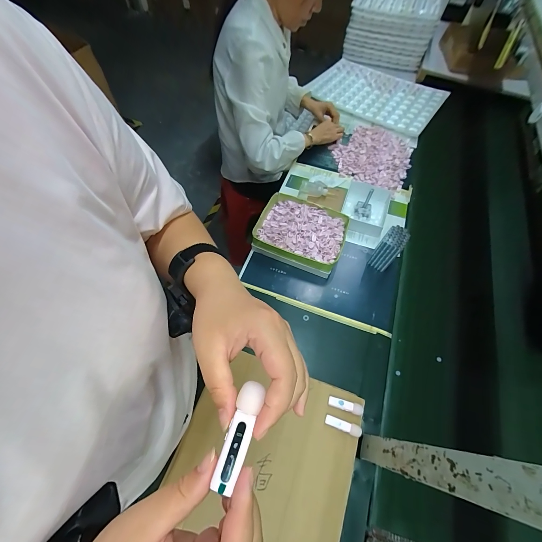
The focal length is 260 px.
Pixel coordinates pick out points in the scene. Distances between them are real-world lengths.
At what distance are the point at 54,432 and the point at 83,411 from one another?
0.018m

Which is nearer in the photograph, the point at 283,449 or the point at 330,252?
the point at 283,449

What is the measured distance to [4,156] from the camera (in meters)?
0.149

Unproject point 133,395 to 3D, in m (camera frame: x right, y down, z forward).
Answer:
(-0.118, 0.107, 0.227)

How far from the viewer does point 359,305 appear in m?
0.674

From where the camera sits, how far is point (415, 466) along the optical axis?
0.333 meters

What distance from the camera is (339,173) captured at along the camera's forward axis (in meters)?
0.892

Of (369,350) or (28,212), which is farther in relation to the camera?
(369,350)

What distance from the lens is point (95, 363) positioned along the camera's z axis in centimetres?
19.5

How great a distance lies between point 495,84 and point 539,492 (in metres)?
1.354

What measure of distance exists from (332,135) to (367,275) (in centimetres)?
50.6

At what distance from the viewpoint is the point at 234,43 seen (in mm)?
691

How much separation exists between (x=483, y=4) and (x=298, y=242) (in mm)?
1339

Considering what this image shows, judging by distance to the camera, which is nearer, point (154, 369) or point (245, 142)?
point (154, 369)

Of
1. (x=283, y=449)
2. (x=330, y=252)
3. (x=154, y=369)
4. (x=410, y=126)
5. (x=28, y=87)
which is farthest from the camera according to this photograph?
(x=410, y=126)

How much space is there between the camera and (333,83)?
3.704 feet

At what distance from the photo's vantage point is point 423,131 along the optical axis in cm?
97.0

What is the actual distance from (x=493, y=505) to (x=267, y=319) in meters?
0.249

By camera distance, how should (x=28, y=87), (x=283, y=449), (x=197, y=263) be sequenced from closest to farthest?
1. (x=28, y=87)
2. (x=197, y=263)
3. (x=283, y=449)

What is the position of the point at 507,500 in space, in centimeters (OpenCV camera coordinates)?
(18.9, 18.3, 21.1)

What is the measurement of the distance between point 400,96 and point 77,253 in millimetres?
1305

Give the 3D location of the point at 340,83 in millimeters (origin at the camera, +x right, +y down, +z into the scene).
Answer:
(295, -799, 1128)

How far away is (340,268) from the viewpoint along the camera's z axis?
0.725 meters
